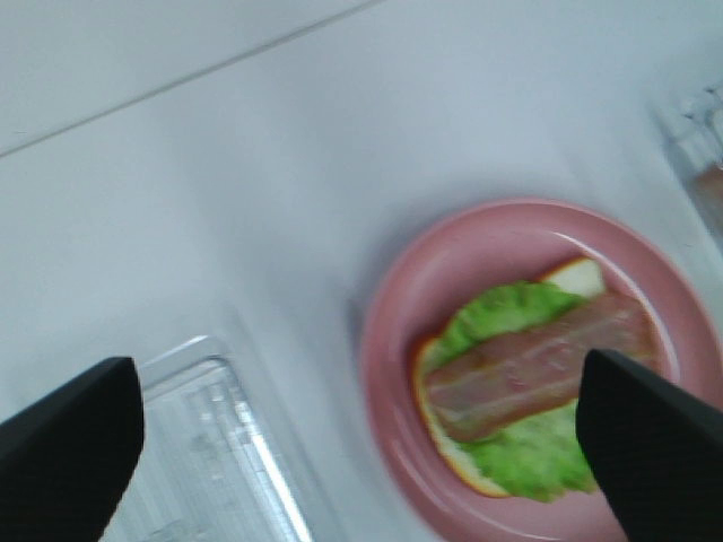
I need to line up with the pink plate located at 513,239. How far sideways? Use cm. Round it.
It comes to 10 centimeters right.
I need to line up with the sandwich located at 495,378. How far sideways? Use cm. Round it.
It comes to 8 centimeters right.
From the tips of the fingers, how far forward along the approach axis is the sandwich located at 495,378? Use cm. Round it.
16 centimeters in the pointing direction.
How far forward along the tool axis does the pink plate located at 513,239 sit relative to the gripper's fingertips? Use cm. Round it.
About 21 centimeters along the axis.
